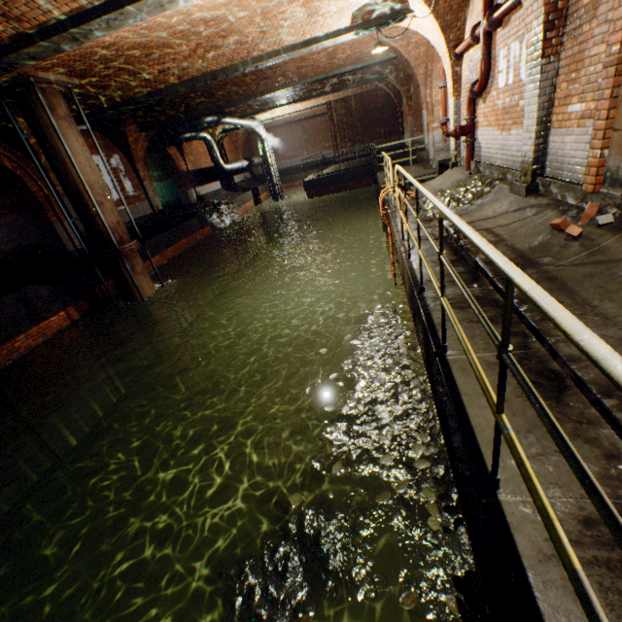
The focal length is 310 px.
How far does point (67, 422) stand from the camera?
29.7 feet

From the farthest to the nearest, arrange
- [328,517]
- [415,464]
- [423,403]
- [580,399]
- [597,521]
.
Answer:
[328,517], [423,403], [415,464], [580,399], [597,521]

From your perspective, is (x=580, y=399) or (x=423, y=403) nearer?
(x=580, y=399)

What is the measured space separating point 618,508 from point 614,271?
2.34 metres

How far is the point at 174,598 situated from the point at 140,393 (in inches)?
266

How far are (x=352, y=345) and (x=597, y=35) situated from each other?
382 inches

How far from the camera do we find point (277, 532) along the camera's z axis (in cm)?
688

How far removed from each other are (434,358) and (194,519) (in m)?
7.74

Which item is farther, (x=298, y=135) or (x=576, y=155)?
(x=298, y=135)

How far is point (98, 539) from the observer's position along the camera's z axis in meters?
7.35

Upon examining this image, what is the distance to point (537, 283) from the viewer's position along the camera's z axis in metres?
3.26

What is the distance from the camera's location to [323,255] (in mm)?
22719

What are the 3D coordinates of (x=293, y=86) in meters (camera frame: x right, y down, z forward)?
(-0.76, -9.51, 13.15)

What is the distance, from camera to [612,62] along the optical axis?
317 cm

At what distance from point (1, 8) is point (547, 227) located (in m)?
8.25

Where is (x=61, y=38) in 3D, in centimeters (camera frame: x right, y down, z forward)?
(-407, -445, 507)

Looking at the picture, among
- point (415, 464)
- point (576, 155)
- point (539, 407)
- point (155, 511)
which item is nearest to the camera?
point (539, 407)

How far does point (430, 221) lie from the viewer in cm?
659

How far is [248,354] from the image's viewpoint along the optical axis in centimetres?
1352

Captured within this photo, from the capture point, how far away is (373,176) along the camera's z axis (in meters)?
21.3

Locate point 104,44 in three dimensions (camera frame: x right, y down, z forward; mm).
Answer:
(-4386, -5666, 6605)

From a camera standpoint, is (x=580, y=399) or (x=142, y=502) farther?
(x=142, y=502)

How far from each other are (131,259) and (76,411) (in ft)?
16.0
